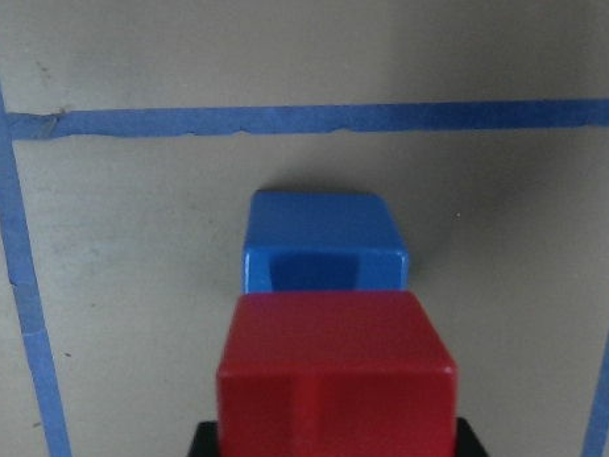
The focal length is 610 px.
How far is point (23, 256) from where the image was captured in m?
0.230

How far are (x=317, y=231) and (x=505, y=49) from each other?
3.50 inches

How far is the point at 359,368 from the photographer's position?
0.429 ft

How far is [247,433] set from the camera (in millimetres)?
133

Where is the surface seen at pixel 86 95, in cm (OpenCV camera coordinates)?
(-7.5, -4.6, 20.8)

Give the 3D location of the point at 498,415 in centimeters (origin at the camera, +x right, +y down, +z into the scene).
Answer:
(8.4, 8.1, 26.7)

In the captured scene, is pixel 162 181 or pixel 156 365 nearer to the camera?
pixel 162 181

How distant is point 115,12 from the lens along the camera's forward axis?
0.198m

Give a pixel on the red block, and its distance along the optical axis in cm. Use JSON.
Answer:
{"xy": [334, 404], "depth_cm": 13.2}

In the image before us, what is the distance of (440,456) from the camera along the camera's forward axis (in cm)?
13.5

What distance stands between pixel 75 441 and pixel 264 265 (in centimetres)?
14.8

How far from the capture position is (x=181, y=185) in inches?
8.73

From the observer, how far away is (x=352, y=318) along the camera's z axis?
0.151 meters

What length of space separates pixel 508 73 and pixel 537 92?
13 mm

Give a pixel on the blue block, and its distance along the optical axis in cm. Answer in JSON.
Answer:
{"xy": [320, 245], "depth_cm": 18.2}

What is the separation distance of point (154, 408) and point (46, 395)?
0.046 metres

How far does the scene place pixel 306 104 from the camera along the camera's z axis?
0.212 metres

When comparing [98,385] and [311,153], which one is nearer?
[311,153]

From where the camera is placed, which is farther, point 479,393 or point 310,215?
point 479,393
